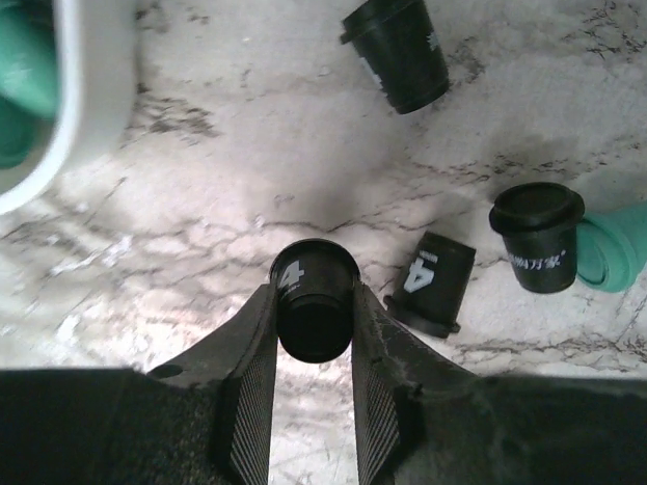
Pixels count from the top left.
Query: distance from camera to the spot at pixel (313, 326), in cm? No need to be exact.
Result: 12 cm.
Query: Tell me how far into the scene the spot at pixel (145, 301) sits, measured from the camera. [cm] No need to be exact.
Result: 21 cm.
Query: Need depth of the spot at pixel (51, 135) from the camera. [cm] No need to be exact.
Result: 18 cm.
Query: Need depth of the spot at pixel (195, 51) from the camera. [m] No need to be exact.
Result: 0.18 m.
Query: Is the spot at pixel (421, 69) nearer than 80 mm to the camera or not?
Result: No.
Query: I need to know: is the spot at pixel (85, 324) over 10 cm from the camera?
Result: Yes.
